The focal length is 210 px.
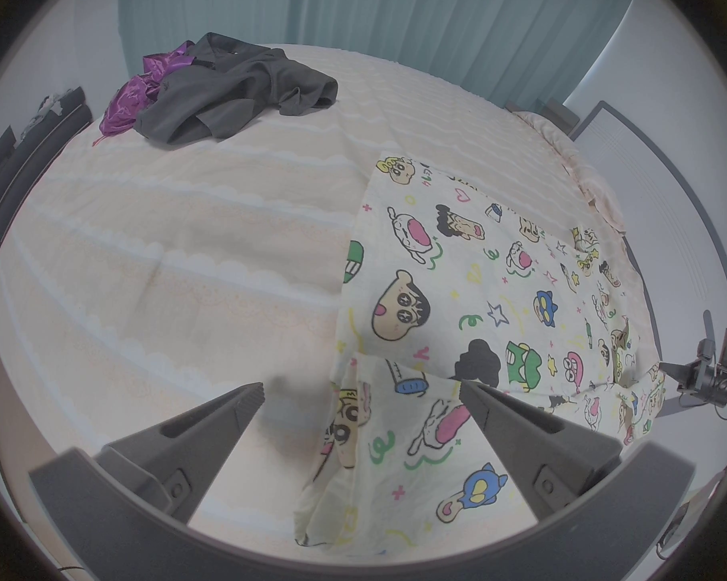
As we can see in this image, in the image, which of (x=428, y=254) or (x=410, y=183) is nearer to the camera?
(x=428, y=254)

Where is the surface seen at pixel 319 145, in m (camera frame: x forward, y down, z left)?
(0.212, -0.173, 0.052)

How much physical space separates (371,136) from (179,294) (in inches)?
11.20

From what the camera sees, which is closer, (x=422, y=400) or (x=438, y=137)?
(x=422, y=400)

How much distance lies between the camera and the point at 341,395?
0.103 meters

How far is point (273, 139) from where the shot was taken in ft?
0.670

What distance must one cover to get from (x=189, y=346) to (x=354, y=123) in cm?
33.1

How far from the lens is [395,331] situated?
0.443 ft

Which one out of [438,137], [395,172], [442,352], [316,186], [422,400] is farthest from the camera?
[438,137]

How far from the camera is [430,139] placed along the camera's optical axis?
27.8cm

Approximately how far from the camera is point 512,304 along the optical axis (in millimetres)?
173

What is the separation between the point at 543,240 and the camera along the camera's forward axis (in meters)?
0.232

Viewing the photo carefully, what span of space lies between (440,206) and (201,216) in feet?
0.760

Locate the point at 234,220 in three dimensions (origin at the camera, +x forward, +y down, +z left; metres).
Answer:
(0.150, -0.058, 0.108)

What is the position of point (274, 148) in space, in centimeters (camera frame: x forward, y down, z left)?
(19.7, -16.3, 10.2)

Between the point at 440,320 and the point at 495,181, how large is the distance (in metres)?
0.287

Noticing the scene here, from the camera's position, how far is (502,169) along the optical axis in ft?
1.017

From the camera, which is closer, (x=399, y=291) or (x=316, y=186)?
(x=399, y=291)

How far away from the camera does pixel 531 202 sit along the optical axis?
29.0cm

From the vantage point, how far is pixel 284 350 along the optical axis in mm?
122

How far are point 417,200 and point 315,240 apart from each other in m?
0.113

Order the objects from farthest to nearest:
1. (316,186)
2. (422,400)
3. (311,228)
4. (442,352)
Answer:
(316,186)
(311,228)
(442,352)
(422,400)

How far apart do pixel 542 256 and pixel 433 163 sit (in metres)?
0.192
